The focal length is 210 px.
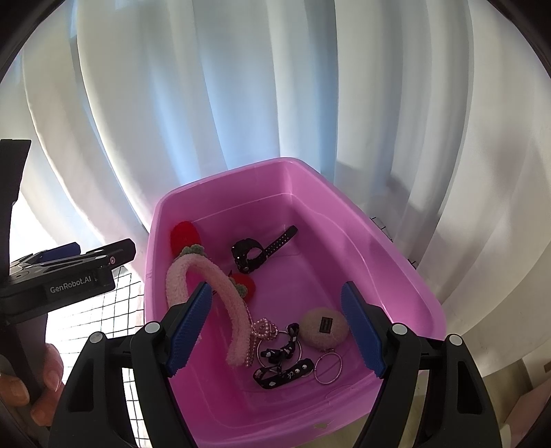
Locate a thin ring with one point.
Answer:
[329,369]

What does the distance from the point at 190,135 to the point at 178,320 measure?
0.323m

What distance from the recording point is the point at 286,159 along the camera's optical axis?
0.343m

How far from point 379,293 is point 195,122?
0.357 metres

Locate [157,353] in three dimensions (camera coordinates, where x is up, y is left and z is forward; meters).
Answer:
(-0.042, 0.044, 0.060)

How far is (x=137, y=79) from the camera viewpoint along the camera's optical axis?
193 mm

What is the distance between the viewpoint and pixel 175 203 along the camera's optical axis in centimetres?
31.0

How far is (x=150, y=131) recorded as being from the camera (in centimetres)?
25.3

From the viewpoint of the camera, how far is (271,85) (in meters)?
0.280

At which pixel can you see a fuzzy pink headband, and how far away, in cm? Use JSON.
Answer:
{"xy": [227, 296], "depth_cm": 30.0}

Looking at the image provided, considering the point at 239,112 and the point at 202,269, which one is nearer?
the point at 202,269

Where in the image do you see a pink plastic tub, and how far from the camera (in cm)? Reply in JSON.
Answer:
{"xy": [396, 255], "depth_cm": 18.3}

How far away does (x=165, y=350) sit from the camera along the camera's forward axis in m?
0.062

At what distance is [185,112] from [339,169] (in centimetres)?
30.2

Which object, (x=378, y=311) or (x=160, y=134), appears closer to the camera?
(x=378, y=311)

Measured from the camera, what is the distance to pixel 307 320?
0.979ft

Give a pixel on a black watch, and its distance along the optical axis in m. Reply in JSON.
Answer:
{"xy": [258, 250], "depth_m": 0.404}

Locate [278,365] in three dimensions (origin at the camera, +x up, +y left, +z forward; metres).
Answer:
(-0.189, -0.002, 0.273)

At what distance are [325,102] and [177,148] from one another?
274mm

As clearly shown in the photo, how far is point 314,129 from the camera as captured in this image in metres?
0.335

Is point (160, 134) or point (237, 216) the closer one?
point (160, 134)

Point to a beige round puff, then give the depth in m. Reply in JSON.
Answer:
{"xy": [325, 326], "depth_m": 0.287}
